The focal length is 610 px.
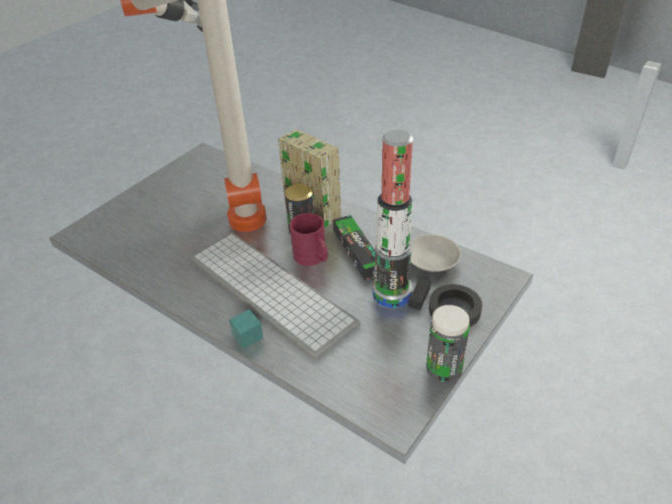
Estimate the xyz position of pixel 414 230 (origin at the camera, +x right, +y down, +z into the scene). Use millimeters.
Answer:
(193, -53, 1504)

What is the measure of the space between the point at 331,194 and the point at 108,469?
126.7 cm

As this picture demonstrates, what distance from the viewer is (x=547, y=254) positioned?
9.031ft

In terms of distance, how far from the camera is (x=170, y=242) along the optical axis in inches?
59.08

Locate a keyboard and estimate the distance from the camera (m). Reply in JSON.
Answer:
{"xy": [276, 295], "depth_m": 1.325}

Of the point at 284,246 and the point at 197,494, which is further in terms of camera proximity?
the point at 197,494

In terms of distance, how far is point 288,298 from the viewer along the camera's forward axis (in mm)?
1317

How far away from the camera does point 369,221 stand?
5.042 feet

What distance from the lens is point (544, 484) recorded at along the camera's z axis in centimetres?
194.3

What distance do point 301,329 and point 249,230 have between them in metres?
0.37

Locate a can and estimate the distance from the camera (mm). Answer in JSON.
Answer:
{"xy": [396, 166], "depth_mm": 1080}

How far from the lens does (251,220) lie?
4.925 feet

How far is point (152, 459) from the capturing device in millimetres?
2040

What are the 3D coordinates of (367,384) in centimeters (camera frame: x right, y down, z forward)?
(6.0, 25.2, 116.2)

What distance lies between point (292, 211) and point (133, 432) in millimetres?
1170

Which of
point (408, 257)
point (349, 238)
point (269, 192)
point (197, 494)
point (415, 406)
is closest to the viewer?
point (415, 406)

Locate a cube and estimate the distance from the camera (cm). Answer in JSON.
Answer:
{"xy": [246, 328], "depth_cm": 121.4}

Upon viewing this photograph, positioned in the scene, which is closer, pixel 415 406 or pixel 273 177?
pixel 415 406

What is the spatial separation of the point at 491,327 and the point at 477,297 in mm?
70

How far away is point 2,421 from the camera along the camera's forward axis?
2168 mm
